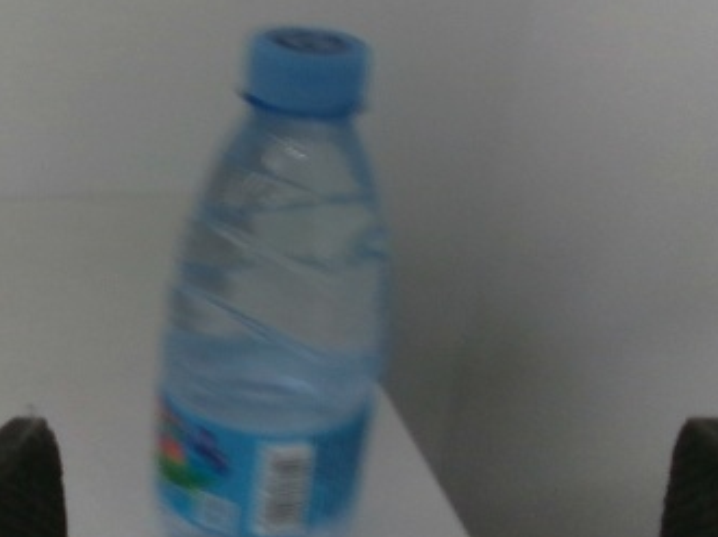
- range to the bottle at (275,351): 0.267 m
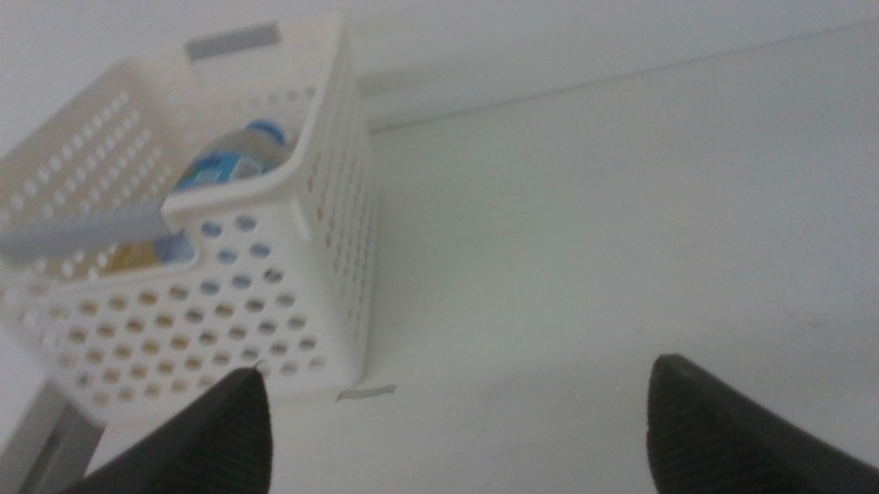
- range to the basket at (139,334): 0.302 m
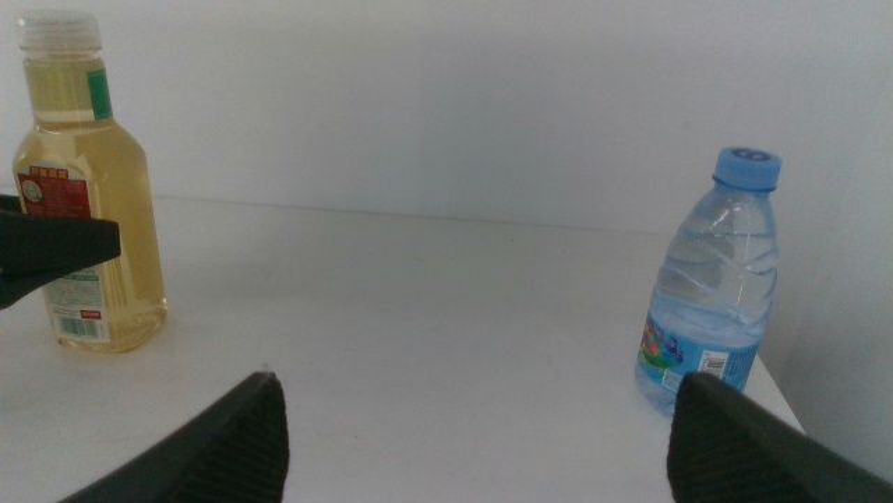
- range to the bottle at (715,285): 0.353 m
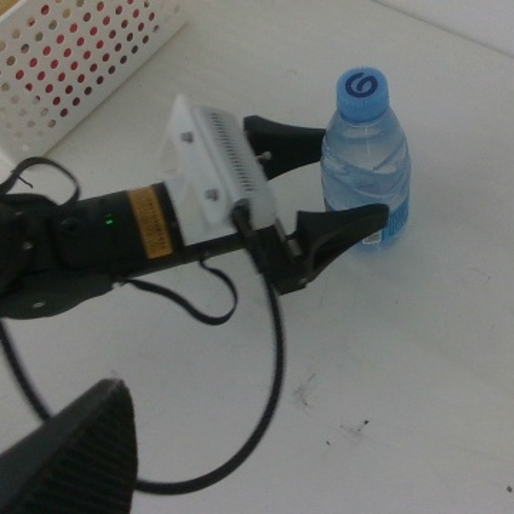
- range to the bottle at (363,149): 0.418 m
